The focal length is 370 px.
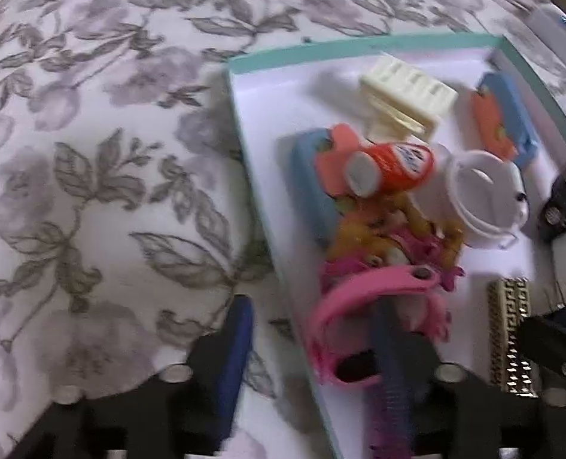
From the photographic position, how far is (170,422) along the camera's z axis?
6.7 centimetres

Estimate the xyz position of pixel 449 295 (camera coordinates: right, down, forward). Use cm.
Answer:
(8.9, 3.7, 18.1)

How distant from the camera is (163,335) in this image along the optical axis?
176 mm

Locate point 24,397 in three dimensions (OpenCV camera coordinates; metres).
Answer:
(-0.151, 0.099, 0.157)

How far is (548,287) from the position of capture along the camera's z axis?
181 mm

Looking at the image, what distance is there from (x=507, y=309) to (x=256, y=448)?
14.4 centimetres

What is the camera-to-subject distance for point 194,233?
198mm

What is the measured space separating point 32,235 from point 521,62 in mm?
375

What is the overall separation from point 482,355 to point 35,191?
29.2 cm

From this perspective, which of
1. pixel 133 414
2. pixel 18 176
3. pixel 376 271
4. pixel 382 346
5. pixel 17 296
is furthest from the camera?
pixel 18 176

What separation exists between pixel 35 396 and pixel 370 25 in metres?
0.36

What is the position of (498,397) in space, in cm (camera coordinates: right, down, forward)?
(4.8, 3.9, 6.6)

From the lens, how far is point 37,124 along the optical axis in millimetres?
229

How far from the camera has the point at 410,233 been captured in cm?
16.6

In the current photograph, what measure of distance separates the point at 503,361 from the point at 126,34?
1.173 ft

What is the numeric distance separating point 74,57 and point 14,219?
15.1cm

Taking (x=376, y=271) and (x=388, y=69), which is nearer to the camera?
(x=376, y=271)

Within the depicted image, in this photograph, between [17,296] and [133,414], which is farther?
[17,296]

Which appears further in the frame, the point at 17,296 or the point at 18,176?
the point at 18,176

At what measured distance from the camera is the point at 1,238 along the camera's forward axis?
19.4 cm

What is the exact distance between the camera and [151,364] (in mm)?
170

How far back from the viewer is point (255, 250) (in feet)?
0.64

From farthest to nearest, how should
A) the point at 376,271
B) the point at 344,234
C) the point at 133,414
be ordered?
the point at 344,234 → the point at 376,271 → the point at 133,414
